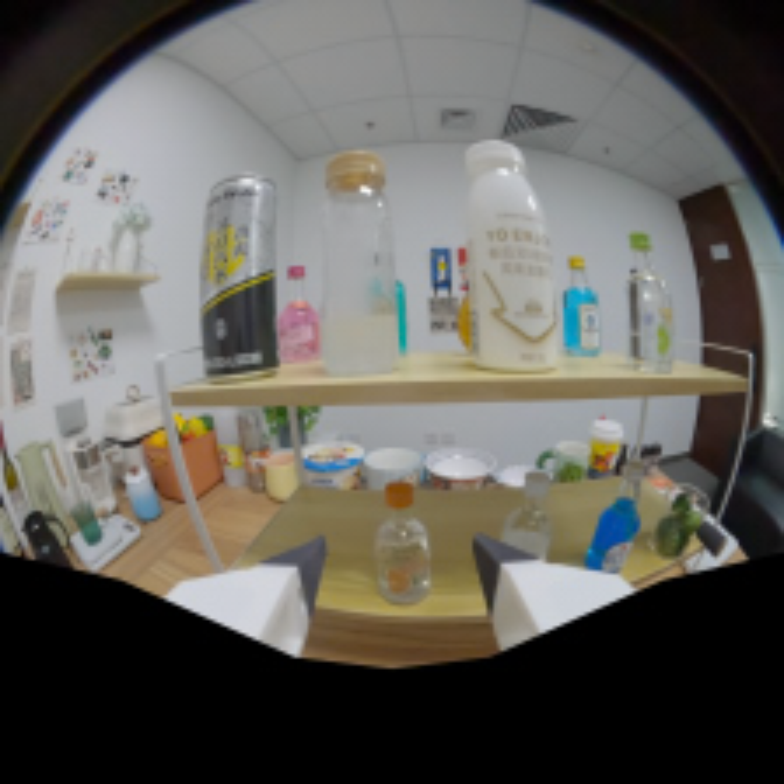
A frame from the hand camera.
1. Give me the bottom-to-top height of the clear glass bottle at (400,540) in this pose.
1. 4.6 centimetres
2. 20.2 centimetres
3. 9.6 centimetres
3
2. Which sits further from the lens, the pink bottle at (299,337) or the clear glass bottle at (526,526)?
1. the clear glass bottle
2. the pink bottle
2
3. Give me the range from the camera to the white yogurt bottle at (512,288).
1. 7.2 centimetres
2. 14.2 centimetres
2
